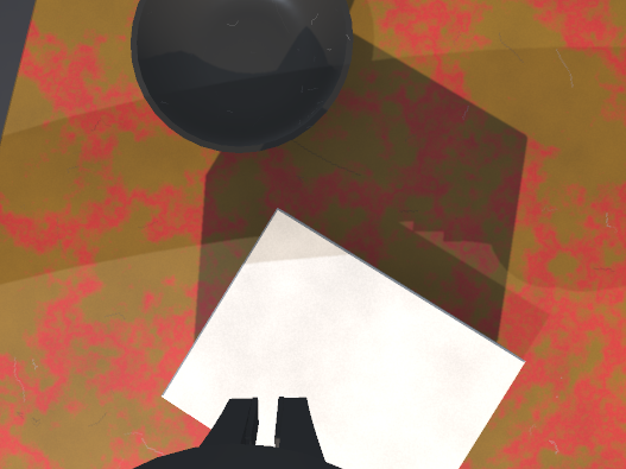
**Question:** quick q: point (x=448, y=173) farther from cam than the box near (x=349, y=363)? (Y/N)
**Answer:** Y

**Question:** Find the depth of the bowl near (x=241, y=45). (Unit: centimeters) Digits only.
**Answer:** 31

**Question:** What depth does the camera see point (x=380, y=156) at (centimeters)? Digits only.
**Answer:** 31

